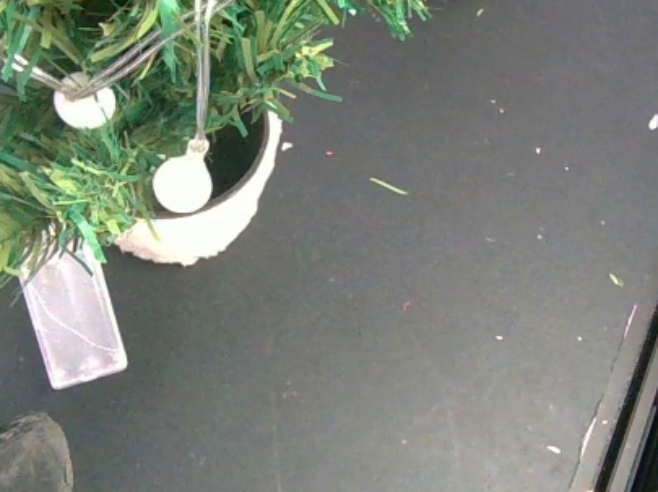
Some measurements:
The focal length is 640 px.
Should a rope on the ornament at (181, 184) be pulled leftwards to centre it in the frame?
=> no
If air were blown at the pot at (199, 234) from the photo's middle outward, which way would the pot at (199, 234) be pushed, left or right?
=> left
